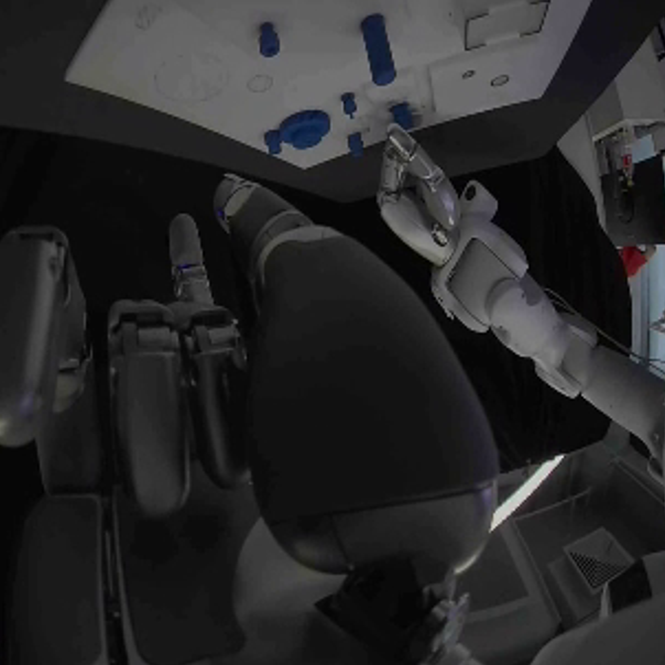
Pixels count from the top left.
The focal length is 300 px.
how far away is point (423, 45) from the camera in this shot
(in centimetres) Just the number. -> 20.4
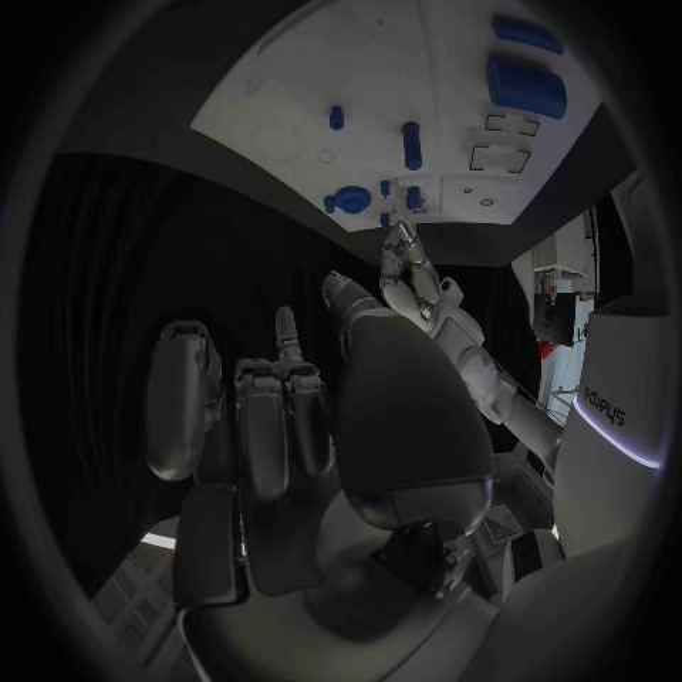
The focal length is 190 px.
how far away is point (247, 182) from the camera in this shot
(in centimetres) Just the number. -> 25.0
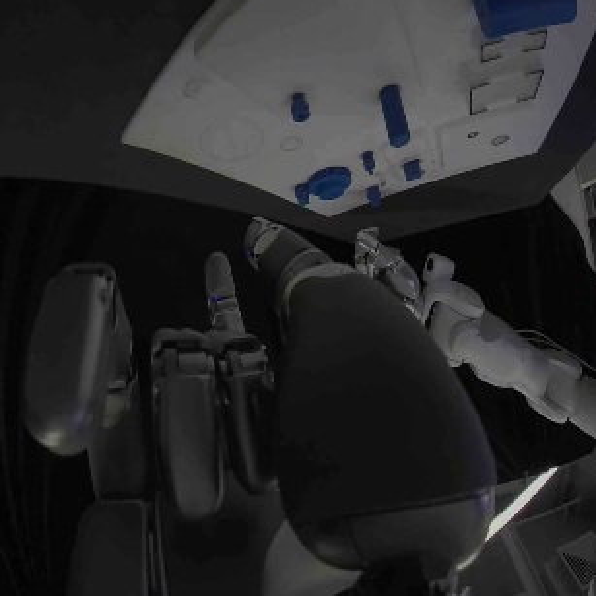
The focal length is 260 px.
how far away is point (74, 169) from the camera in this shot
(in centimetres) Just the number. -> 19.7
